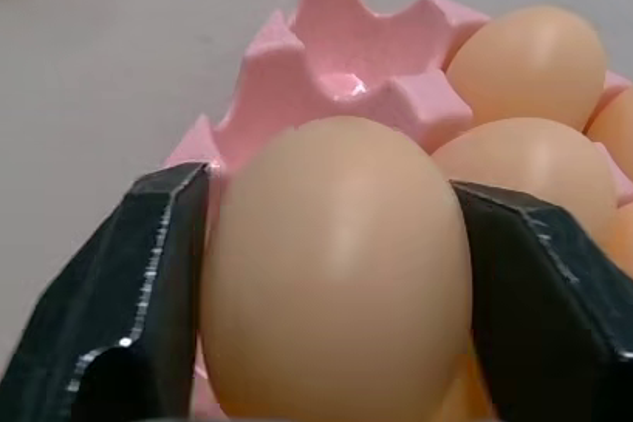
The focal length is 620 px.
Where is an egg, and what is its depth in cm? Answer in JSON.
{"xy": [336, 288], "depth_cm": 7.3}
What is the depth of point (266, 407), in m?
0.074
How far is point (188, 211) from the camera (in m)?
0.082
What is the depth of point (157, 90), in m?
0.177
